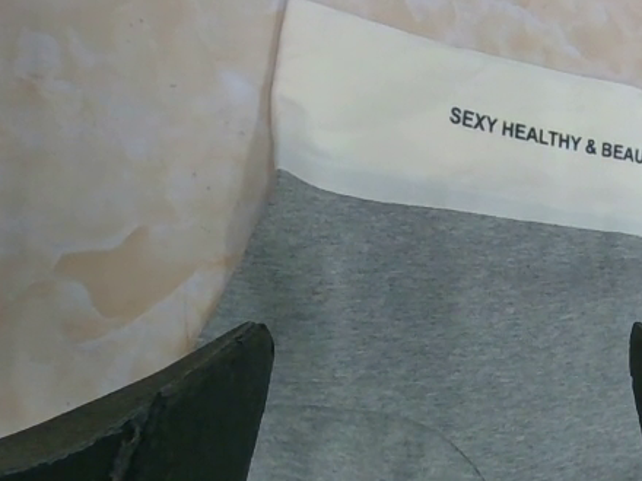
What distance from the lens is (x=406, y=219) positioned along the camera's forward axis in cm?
25.9

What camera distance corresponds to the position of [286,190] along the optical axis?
0.818ft

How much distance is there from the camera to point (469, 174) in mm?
267

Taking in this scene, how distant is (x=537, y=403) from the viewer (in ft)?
0.865

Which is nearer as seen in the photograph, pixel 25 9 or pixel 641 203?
pixel 25 9

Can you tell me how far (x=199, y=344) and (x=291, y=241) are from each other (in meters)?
0.050

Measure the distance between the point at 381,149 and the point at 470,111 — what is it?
0.045 meters

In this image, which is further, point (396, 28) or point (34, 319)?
point (396, 28)

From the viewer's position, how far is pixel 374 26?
26.3cm

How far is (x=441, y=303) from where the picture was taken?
258 millimetres

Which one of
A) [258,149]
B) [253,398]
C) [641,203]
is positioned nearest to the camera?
[253,398]

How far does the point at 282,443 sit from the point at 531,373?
0.110 meters

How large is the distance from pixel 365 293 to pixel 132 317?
8.4 cm

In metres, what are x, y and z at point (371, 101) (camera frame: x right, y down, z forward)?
(0.021, -0.057, 0.260)

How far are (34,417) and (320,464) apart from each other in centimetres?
9.7

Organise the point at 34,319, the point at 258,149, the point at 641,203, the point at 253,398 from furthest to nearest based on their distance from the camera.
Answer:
the point at 641,203 > the point at 258,149 > the point at 34,319 > the point at 253,398

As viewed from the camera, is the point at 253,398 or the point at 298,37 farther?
the point at 298,37

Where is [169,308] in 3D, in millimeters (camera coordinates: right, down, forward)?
(-52, 24, 237)

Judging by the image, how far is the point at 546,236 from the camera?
0.271 meters

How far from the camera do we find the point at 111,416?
0.312 ft

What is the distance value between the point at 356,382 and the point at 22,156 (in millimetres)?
140

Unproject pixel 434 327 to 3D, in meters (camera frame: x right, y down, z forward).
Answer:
(0.047, 0.036, 0.257)

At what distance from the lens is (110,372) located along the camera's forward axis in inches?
9.10
